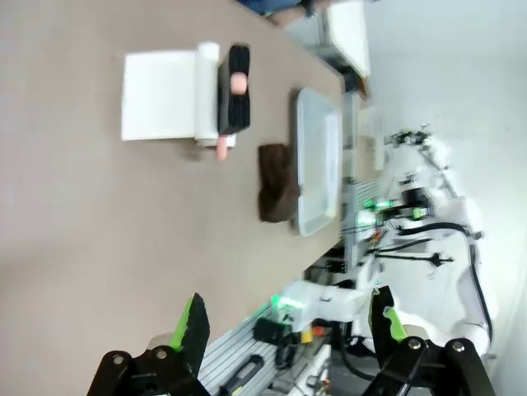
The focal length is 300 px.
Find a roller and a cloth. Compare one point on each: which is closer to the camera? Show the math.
Roller: pixel (233, 89), depth ≈ 26.4 cm
Cloth: pixel (277, 183), depth ≈ 58.0 cm
Depths: 26.4 < 58.0
Closer to the camera: roller
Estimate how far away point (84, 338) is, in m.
0.27
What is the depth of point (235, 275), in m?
0.53
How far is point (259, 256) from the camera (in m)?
0.60
